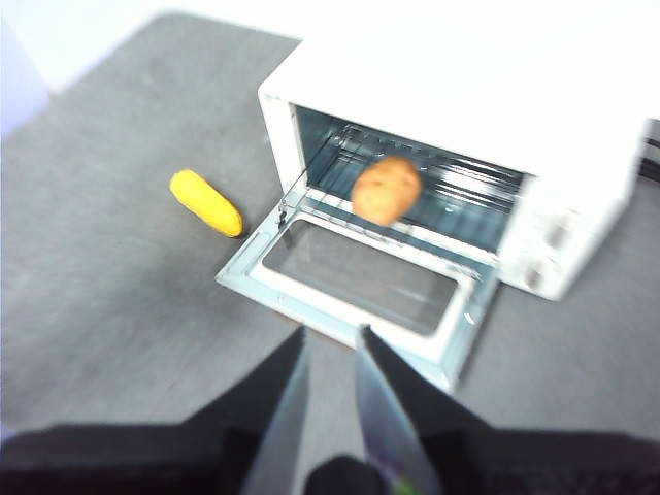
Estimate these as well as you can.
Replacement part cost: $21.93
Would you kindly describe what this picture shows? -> A white countertop oven with its door open sits on a grey surface, with a rounded orange-brown item at its opening and a long yellow item lying to its left.
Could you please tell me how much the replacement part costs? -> $21.93
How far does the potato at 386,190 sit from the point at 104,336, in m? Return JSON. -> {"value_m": 0.37}
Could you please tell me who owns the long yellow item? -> I'm sorry, but the photo can't tell me who owns it.
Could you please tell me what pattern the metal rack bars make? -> Parallel lines
